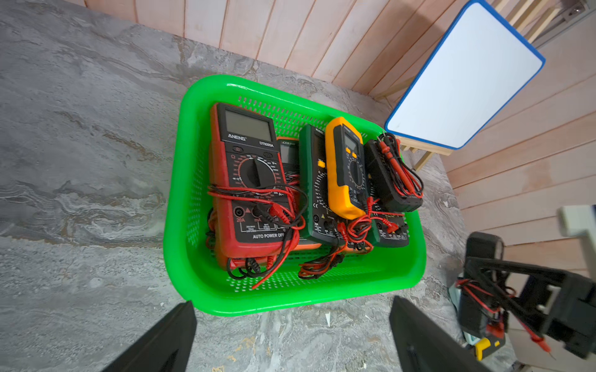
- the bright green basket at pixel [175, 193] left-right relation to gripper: left
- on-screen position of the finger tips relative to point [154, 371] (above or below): above
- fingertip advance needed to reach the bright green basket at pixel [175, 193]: 11.3 centimeters
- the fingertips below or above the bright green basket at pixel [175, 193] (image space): below
